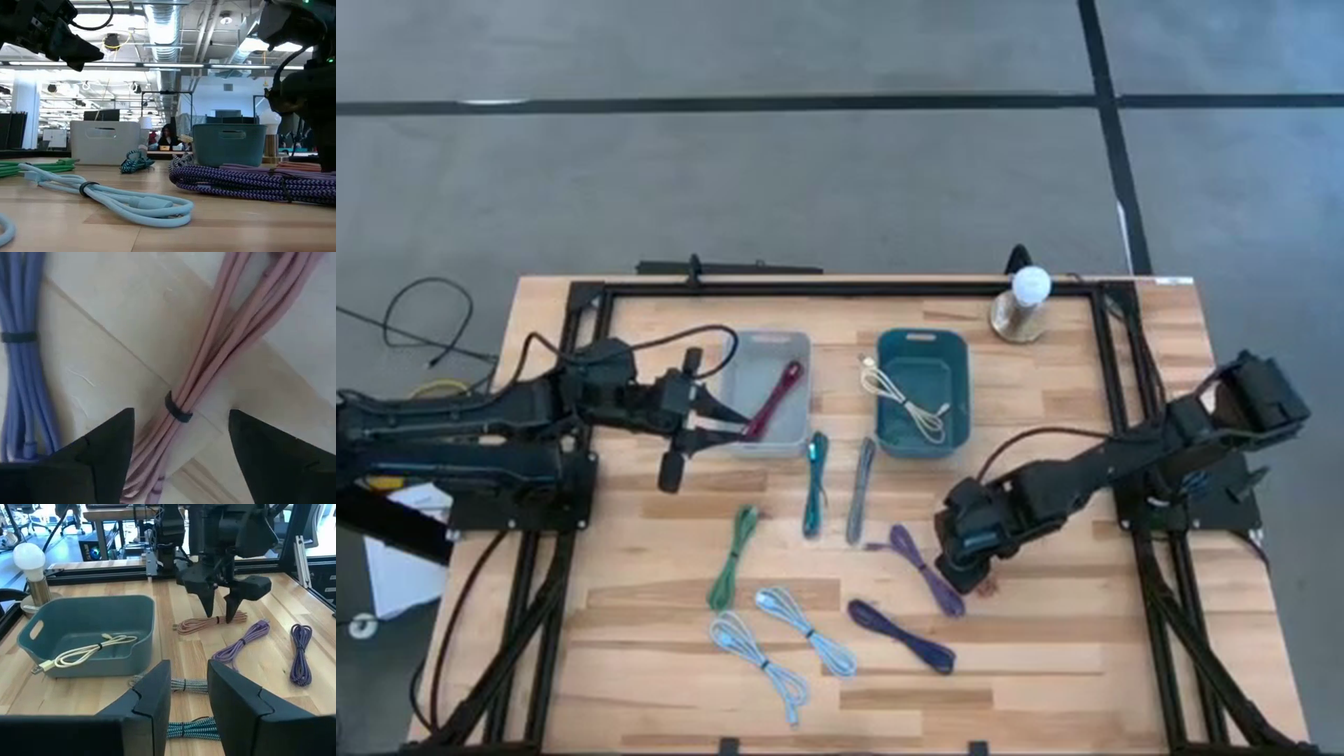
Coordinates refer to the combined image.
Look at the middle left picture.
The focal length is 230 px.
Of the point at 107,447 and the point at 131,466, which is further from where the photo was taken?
the point at 131,466

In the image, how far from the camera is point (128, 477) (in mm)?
123

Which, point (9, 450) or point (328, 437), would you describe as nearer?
point (328, 437)

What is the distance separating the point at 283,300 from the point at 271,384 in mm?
35

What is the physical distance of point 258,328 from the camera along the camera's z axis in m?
0.090

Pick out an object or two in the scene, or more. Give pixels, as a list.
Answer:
- pink cable (217, 363)

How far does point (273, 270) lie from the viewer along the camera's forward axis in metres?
0.084

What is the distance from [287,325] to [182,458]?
0.261 feet

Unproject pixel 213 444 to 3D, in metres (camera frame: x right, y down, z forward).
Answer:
(0.022, 0.033, 0.114)

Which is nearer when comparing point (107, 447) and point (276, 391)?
point (107, 447)

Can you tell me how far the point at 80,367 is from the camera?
4.39 inches

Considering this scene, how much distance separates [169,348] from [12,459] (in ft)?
0.369

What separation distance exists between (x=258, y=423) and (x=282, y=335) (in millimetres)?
37

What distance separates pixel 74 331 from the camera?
0.106 metres

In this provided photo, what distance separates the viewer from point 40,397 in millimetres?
116

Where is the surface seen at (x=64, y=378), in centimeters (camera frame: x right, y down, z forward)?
(-5.3, 0.0, 11.5)

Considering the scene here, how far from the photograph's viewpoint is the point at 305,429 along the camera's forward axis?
10.4 cm

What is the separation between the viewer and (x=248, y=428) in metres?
0.087
